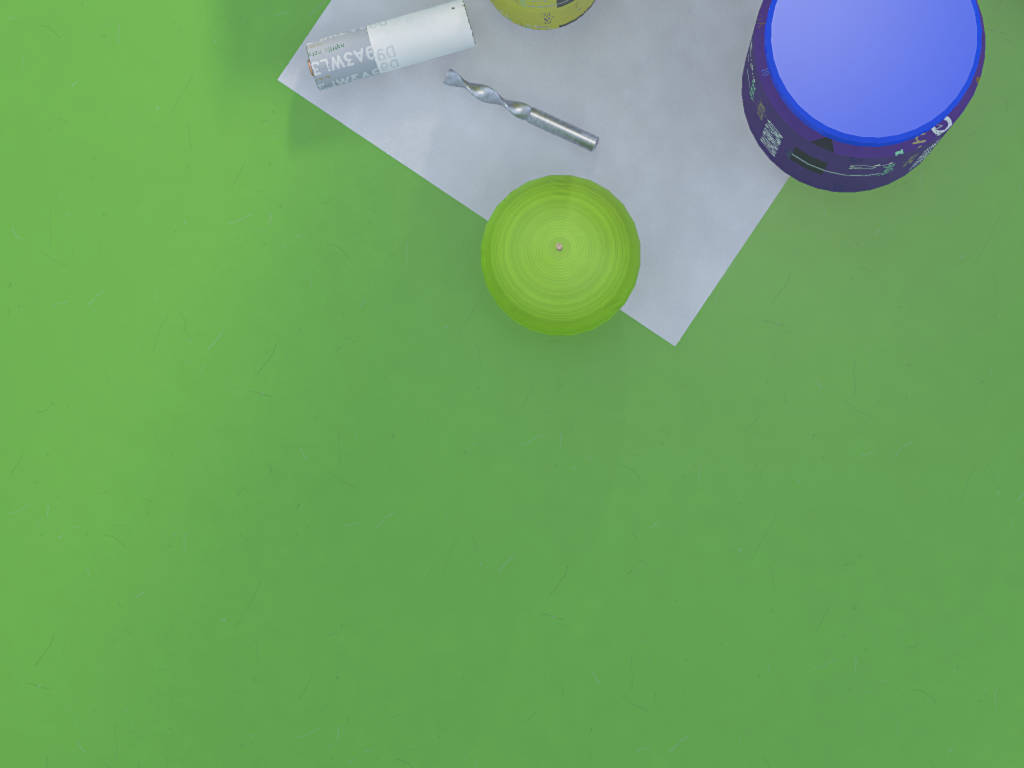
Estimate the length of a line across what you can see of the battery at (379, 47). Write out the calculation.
Actual size ≈ 7.1 cm
Opposite edges: (309, 68), (469, 22)
Apparent size = sqrt((469 - 309)^2 + (68 - 22)^2) = 166 px
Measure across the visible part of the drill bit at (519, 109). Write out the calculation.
Actual size ≈ 7.2 cm
Opposite edges: (446, 75), (596, 145)
Apparent size = sqrt((596 - 446)^2 + (145 - 75)^2) = 166 px
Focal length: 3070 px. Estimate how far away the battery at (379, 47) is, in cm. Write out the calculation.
Depth = focal length * actual size / apparent size = 3070 * 7.1 / 166 = 131.3 cm
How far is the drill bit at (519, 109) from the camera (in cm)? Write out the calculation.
Depth = focal length * actual size / apparent size = 3070 * 7.2 / 166 = 133.2 cm
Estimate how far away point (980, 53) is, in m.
1.192
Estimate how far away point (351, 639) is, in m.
1.315
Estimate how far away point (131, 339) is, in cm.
132.5
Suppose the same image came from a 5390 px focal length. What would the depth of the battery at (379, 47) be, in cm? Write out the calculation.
Depth = focal length * actual size / apparent size = 5390 * 7.1 / 166 = 230.5 cm
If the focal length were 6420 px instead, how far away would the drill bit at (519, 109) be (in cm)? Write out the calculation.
Depth = focal length * actual size / apparent size = 6420 * 7.2 / 166 = 278.5 cm
